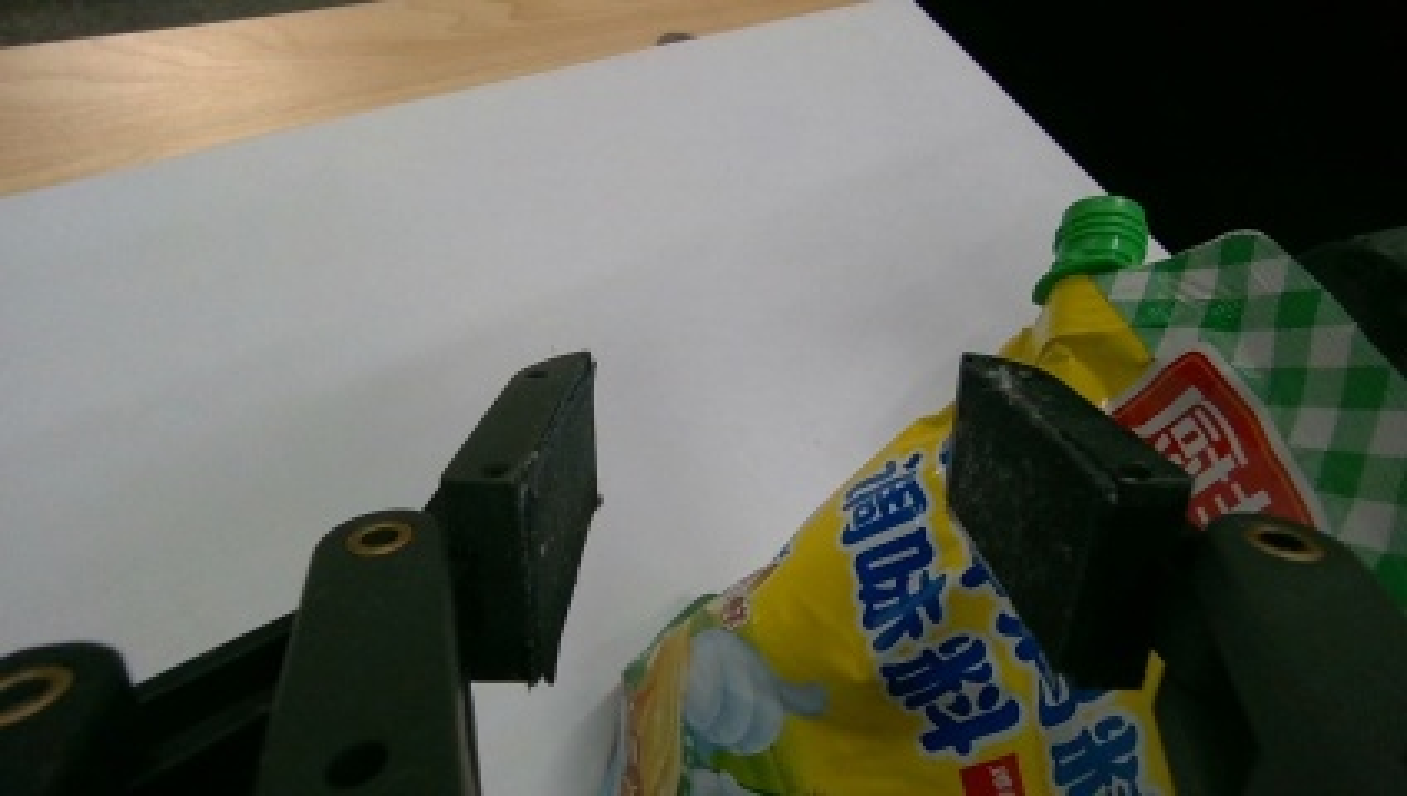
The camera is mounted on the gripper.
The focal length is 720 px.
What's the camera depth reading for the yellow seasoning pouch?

13.8 cm.

